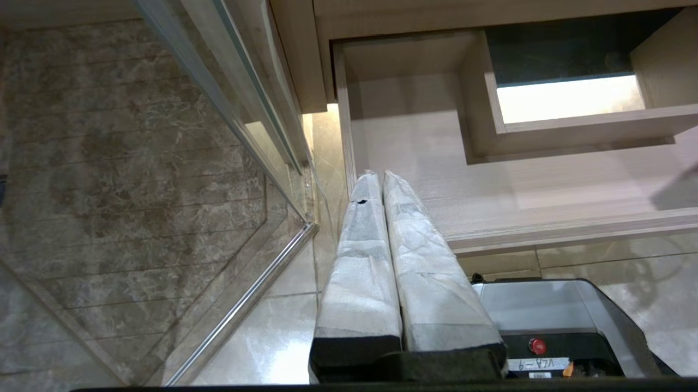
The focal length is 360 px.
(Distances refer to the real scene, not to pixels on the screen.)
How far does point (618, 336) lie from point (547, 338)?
0.130m

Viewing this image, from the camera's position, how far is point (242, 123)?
0.400 metres

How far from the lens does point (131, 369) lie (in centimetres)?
82.9

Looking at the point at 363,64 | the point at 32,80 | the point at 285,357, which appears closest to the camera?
the point at 363,64

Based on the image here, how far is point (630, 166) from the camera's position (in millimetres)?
703

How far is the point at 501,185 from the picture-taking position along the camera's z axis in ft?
2.269

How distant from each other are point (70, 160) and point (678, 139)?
1453 millimetres

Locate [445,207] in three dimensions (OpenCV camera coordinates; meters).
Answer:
(0.187, 0.010, 0.681)

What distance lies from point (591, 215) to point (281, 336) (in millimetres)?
723

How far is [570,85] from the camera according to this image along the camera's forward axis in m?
0.776

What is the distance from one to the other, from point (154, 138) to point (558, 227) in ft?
3.225

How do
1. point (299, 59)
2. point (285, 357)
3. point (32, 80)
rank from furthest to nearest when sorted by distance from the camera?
1. point (32, 80)
2. point (285, 357)
3. point (299, 59)

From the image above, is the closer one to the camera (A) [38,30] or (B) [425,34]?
(B) [425,34]

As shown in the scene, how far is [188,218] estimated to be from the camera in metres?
0.909

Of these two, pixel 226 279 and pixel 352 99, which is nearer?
pixel 352 99

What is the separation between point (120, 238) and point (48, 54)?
0.639 m

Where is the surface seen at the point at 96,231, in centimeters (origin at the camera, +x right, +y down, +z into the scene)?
(-64.9, 7.7, 90.8)

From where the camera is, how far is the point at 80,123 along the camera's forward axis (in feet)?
3.249

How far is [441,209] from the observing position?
680mm

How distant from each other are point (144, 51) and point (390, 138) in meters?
0.825

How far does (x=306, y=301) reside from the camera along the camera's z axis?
2.872 feet

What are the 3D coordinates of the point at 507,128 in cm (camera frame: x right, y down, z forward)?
(25.5, -11.8, 56.4)

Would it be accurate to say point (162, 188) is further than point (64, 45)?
No
